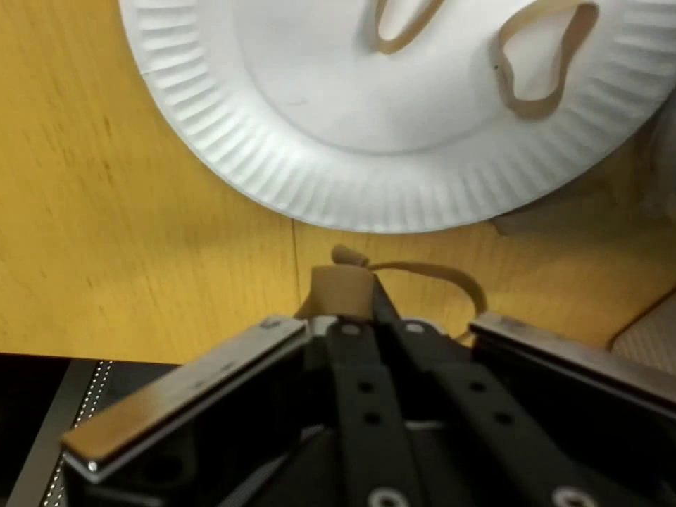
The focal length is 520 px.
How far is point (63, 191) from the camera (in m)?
0.320
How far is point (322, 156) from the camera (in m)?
0.267
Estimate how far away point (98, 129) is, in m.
0.282
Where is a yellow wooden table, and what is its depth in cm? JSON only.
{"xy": [28, 212], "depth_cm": 33.8}
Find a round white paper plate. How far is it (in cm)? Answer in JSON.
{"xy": [372, 193], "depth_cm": 27.4}
